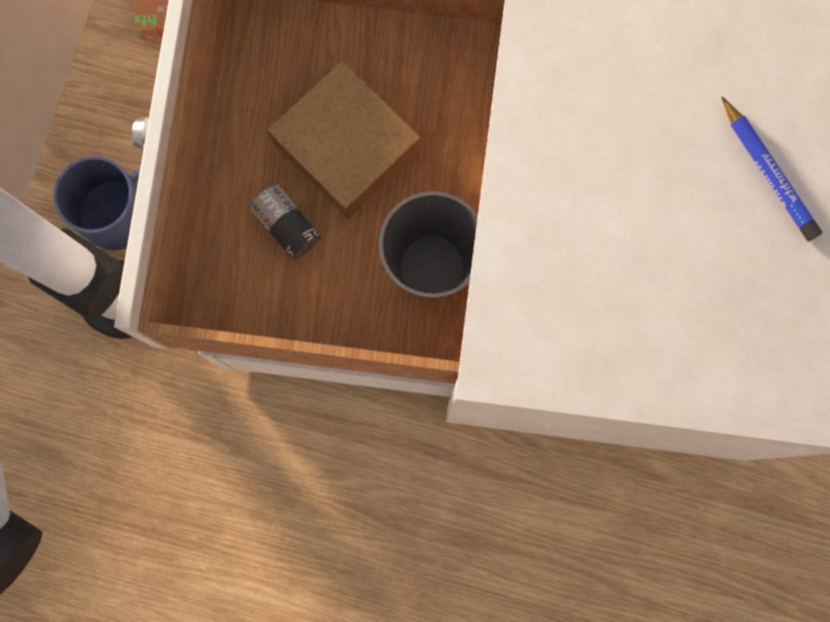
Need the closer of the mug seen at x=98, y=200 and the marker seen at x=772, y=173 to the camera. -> marker
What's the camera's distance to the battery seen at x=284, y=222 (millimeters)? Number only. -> 1028
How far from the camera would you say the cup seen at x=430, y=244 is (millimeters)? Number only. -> 1054
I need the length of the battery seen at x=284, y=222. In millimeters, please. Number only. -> 65
